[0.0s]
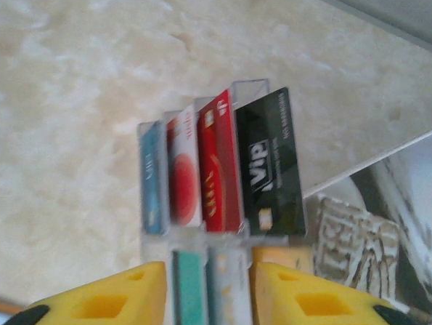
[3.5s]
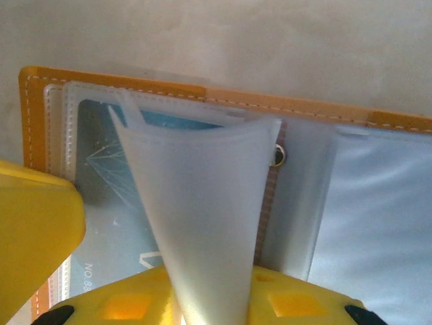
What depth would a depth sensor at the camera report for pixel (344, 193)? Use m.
Roughly 0.075 m.
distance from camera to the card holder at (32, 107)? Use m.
Roughly 0.094 m.
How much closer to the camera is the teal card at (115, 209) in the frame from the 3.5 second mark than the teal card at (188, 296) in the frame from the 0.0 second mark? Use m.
0.099 m.
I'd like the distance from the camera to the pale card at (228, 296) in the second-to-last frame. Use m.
Roughly 0.172 m.
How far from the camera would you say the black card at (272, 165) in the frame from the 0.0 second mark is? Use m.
Roughly 0.168 m.
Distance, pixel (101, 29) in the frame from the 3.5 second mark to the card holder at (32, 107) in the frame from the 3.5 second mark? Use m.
Roughly 0.036 m.
